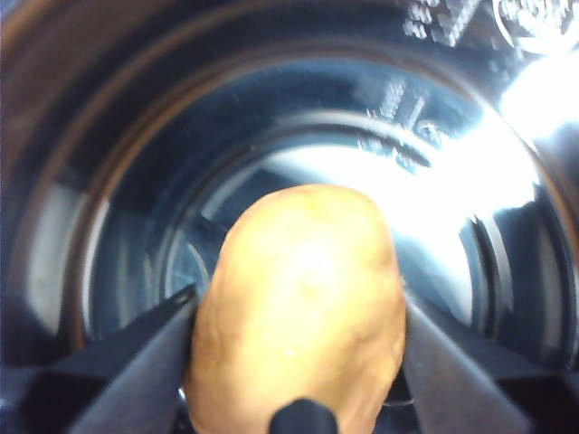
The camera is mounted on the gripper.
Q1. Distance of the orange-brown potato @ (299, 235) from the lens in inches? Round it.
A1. 4 inches

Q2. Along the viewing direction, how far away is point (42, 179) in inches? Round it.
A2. 5 inches

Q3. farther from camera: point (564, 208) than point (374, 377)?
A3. Yes

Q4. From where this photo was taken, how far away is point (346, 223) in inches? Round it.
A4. 4 inches

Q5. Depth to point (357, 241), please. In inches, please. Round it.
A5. 4 inches

